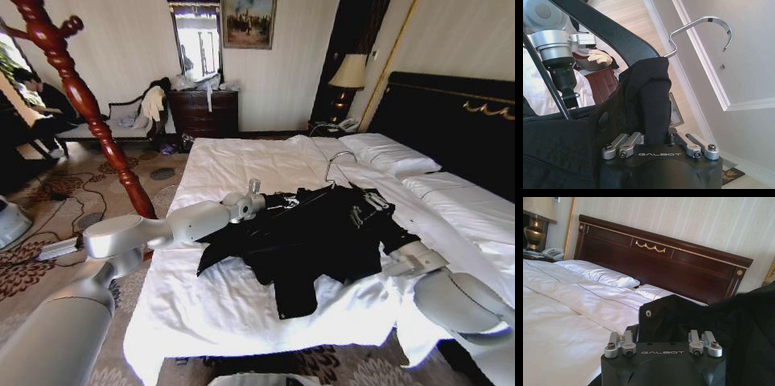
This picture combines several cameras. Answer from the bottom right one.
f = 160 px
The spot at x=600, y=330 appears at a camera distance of 0.64 m.
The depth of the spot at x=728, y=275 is 1.47 m.
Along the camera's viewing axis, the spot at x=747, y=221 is 1.41 m out.
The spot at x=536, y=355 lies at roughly 0.43 m from the camera.
